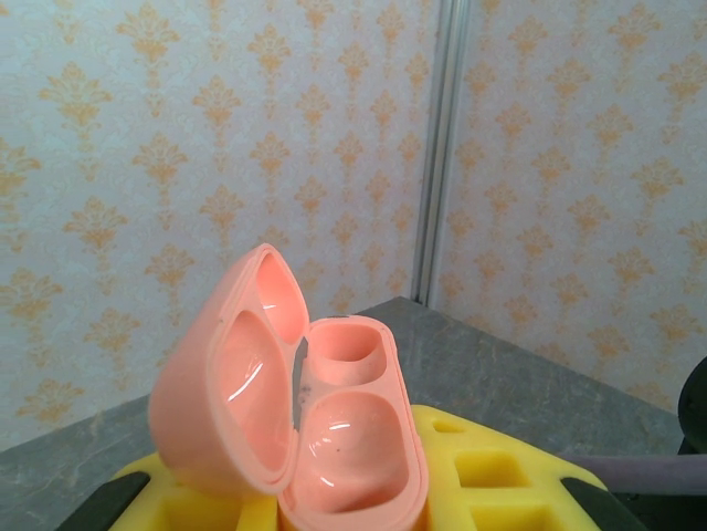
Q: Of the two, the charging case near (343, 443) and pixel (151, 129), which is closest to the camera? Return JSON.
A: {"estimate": "charging case near (343, 443)"}
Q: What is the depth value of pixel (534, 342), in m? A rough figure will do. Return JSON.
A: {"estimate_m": 0.74}
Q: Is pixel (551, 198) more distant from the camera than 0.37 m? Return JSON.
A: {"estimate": true}
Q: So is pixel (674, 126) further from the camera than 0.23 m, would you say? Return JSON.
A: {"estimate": true}
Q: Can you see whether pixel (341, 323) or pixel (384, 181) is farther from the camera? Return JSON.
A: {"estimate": "pixel (384, 181)"}
